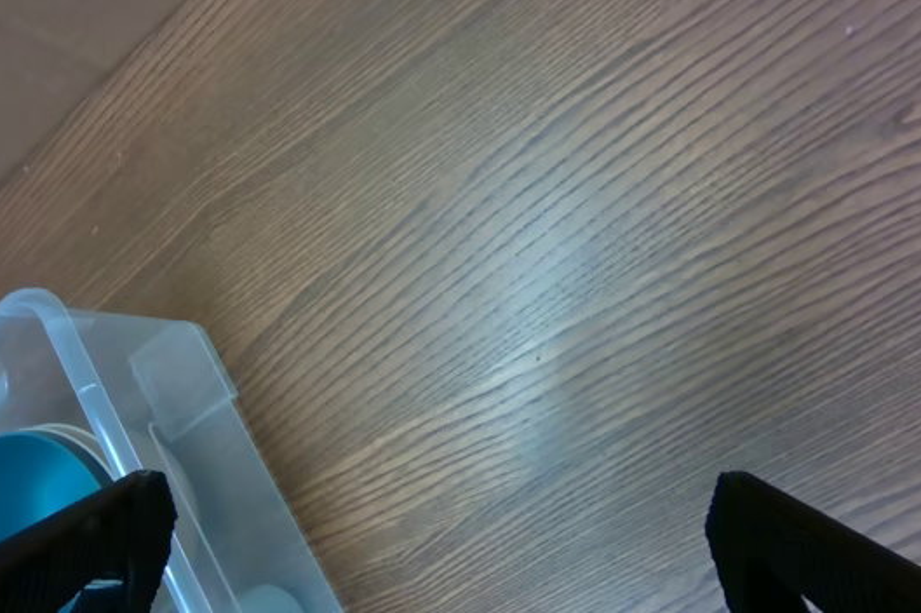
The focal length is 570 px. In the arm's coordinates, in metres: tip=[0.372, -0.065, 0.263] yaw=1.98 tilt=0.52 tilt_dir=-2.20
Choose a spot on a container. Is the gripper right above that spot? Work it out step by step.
Container: pixel (37, 359)
Spot straight below the gripper: (555, 359)
Offset right in the image ≈ -0.324 m
Offset up in the image ≈ -0.004 m
Image right, in the arm's axes = (cos(yaw), sin(yaw)) = (cos(1.98), sin(1.98)) = (-0.398, 0.917)
Image up, in the arm's axes = (-sin(yaw), cos(yaw)) = (-0.917, -0.398)
Move = offset right * image right + offset up * image up = -0.324 * (-0.398, 0.917) + (-0.004) * (-0.917, -0.398) = (0.133, -0.296) m
Goal = tip + move = (0.372, -0.065) + (0.133, -0.296) = (0.505, -0.361) m
Distance to move = sqrt(0.133^2 + (-0.296)^2) = 0.325 m
Lined up (within 0.02 m)? 0.325 >= 0.02, so no
